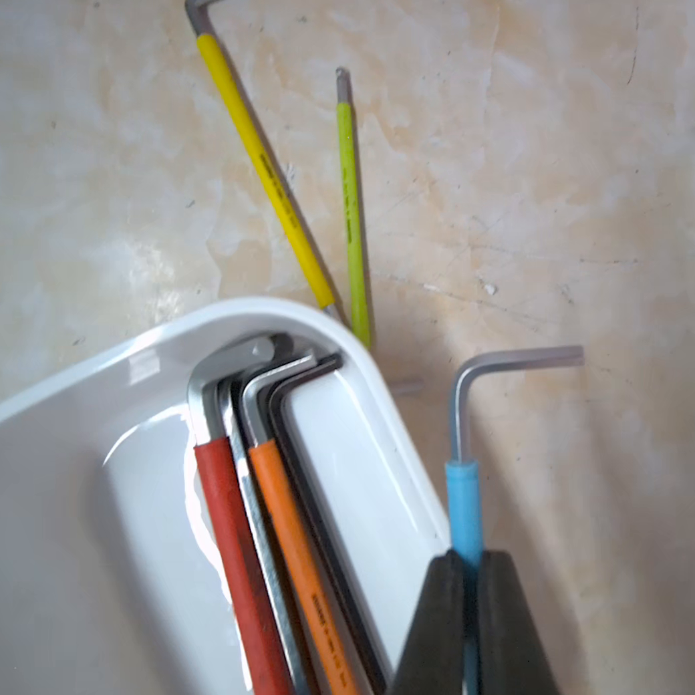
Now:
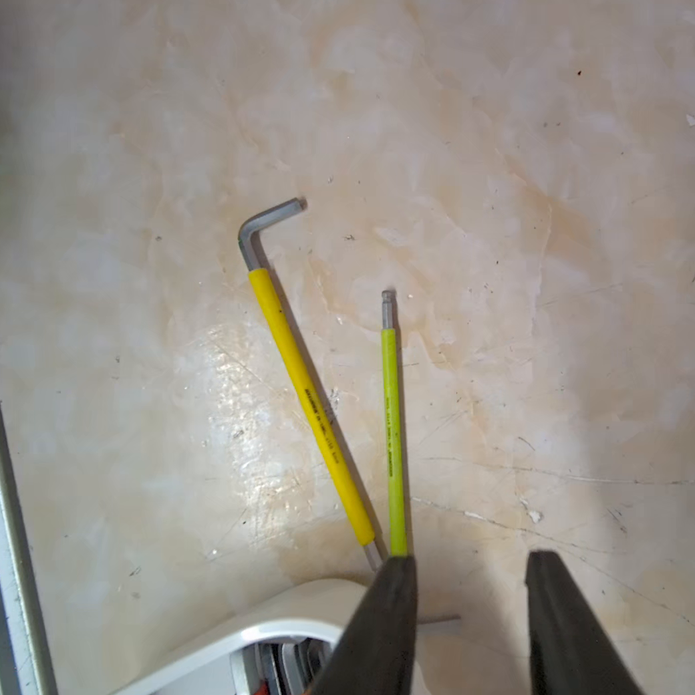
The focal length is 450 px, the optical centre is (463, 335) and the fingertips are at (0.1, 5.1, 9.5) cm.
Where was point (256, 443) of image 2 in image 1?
[209, 213]
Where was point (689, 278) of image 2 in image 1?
[625, 80]
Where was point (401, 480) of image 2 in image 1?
[360, 250]
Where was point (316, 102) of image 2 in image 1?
out of view
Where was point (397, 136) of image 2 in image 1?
out of view
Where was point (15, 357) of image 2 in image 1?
out of view
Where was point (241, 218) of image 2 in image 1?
out of view
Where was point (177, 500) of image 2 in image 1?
[124, 268]
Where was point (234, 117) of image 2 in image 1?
out of view
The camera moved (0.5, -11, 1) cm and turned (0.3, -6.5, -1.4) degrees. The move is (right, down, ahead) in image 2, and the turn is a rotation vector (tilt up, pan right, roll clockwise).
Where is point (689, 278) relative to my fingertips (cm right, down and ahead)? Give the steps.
Match in image 1: (625, 80)
Lens distortion: small, but non-square pixels can throw off triangulation
Depth: about 25.1 cm
Right of the camera: about 12.6 cm
Down from the camera: about -3.0 cm
From the fingertips = (right, down, depth) - fingertips = (12.6, -3.0, 25.1) - (0.1, 5.1, 9.5) = (12.5, -8.1, 15.6) cm
Between the fingers? no
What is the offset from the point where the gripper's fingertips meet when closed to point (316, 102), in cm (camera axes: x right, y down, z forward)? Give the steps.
Match in image 1: out of view, so can't triangulate
Depth: about 24.7 cm
Right of the camera: about -8.1 cm
Down from the camera: about -11.9 cm
From the fingertips = (right, down, depth) - fingertips = (-8.1, -11.9, 24.7) - (0.1, 5.1, 9.5) = (-8.2, -17.0, 15.2) cm
Between the fingers? no
